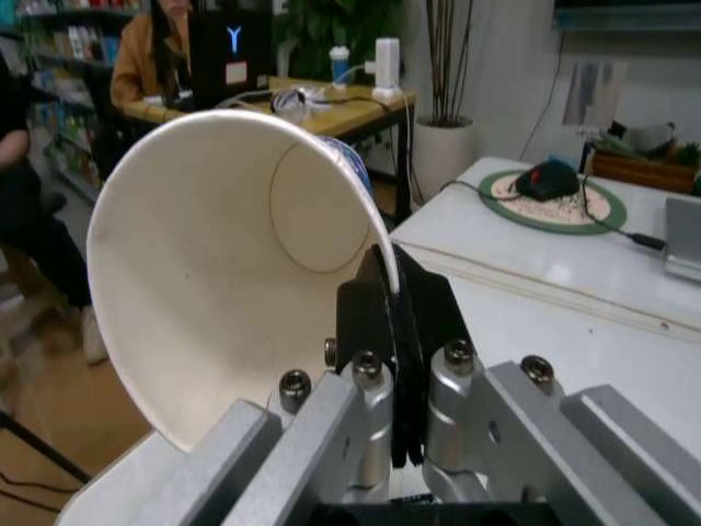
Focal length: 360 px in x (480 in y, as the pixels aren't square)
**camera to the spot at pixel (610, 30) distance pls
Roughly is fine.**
167 centimetres

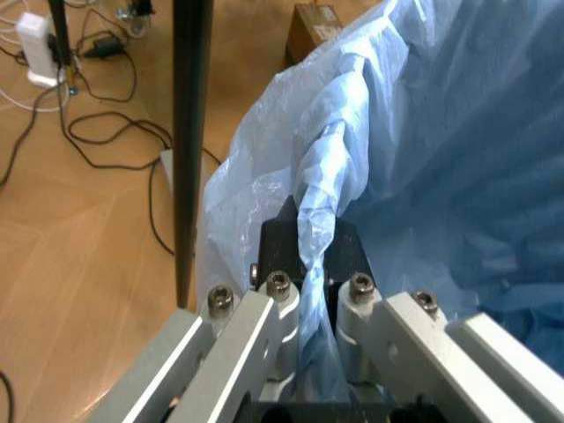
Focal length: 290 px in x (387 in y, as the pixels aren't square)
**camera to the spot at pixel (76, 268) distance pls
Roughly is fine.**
79 centimetres

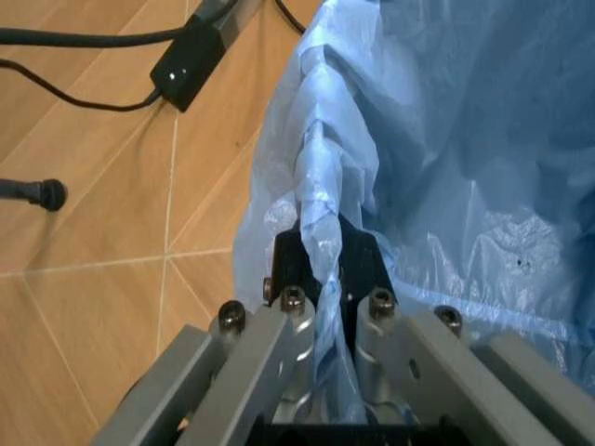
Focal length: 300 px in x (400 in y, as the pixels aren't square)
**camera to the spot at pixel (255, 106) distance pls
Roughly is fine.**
39 centimetres

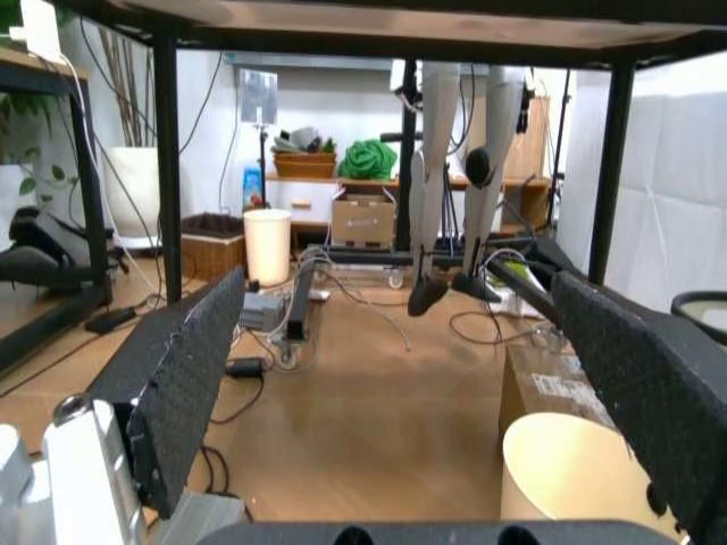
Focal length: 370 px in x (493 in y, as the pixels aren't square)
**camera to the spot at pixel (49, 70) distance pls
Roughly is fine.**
124 centimetres

